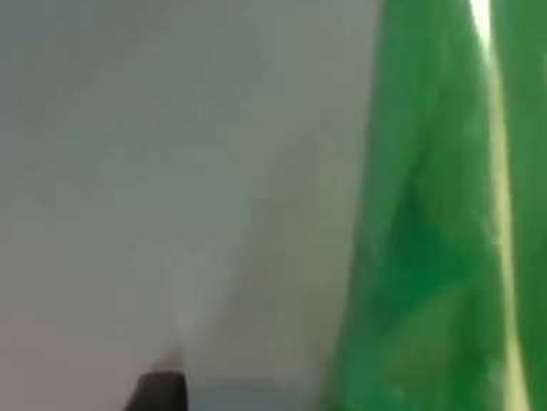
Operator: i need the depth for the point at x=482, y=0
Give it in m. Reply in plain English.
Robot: It's roughly 0.114 m from the lens.
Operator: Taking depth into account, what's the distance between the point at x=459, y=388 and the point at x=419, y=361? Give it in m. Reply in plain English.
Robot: Around 0.007 m, point to point.
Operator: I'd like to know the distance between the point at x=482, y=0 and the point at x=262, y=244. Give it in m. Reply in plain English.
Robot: It's about 0.042 m.
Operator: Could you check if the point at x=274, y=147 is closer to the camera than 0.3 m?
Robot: yep
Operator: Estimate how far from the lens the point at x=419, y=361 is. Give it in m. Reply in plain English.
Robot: About 0.122 m.
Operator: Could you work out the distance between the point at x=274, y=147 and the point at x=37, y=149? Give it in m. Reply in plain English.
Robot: ~0.030 m
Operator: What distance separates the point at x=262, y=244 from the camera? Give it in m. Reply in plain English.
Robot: The camera is 0.115 m from the point at x=262, y=244.
